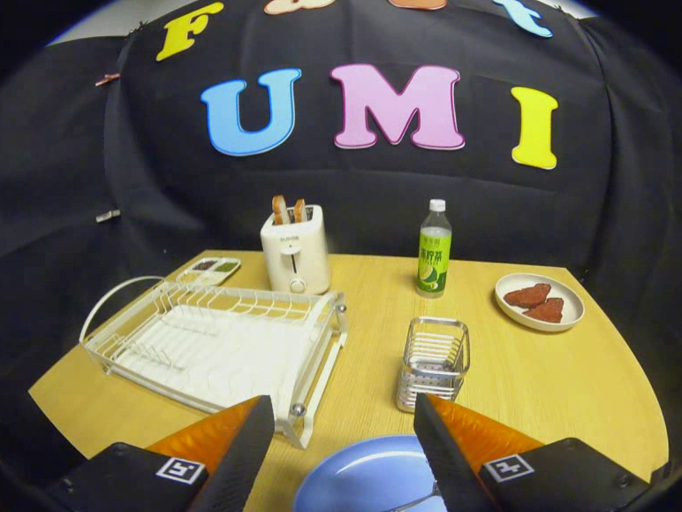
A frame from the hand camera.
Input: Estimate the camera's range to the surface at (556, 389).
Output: 285 millimetres
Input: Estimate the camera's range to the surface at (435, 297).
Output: 556 millimetres
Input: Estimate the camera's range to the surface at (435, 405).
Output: 117 millimetres
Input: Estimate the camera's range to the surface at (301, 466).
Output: 229 millimetres
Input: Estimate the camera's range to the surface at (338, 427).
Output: 283 millimetres
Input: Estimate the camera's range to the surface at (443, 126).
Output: 668 millimetres
